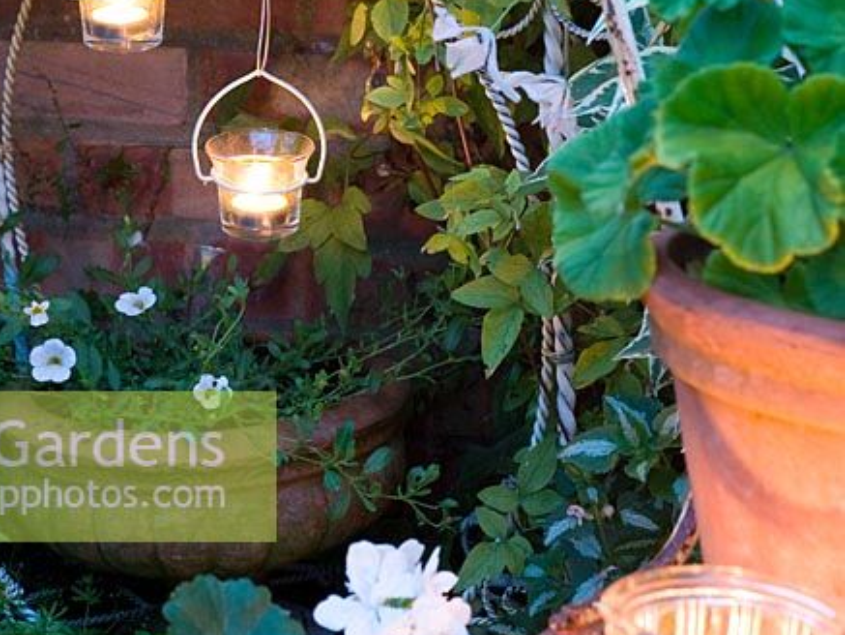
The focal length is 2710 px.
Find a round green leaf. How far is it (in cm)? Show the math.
Pixel: (758, 161)
Edges: (712, 68), (805, 254)
Size in pixels = sqrt((805 - 712)^2 + (254 - 68)^2) = 208 px
Real size ≈ 9.0 cm
Depth = focal length * real size / size in pixels = 2710 * 9.0 / 208 = 117.3 cm
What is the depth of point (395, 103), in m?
2.012
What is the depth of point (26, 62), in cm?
236.6
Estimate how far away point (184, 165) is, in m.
2.338
